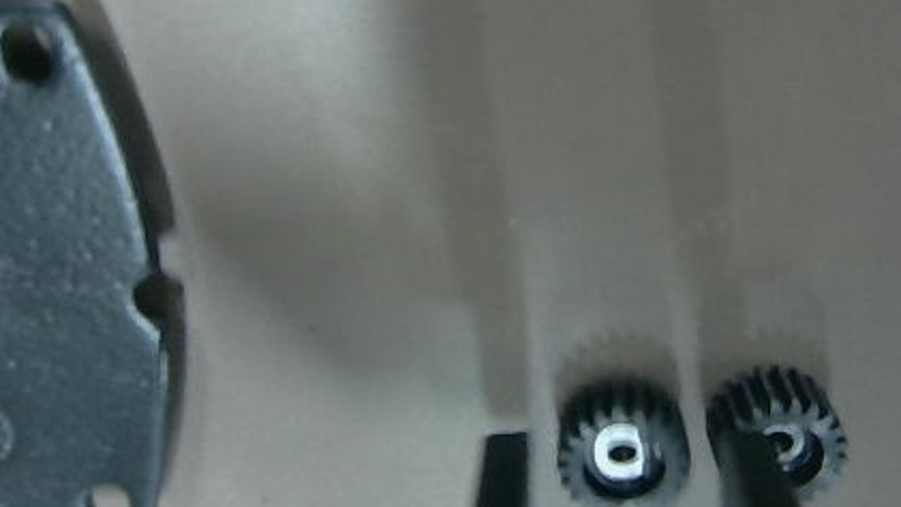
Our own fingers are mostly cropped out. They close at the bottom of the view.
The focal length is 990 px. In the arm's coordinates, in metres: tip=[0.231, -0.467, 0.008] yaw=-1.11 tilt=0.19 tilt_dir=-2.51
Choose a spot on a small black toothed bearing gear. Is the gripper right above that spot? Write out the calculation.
Small black toothed bearing gear: at (621, 441)
Spot straight below the gripper: (621, 464)
Gap right in the picture ≈ 0.000 m
Gap up in the picture ≈ 0.004 m
Picture right, in the arm's axes = (cos(yaw), sin(yaw)) = (cos(-1.11), sin(-1.11)) = (0.445, -0.896)
Picture up, in the arm's axes = (-sin(yaw), cos(yaw)) = (0.896, 0.445)
Move = gap right · picture right + gap up · picture up = 0.000 · (0.445, -0.896) + 0.004 · (0.896, 0.445) = (0.004, 0.002) m
Goal = tip + move = (0.231, -0.467) + (0.004, 0.002) = (0.235, -0.465) m
Distance to move = √(0.004² + 0.002²) = 0.004 m
Lined up (within 0.02 m)? 0.004 < 0.02, so yes
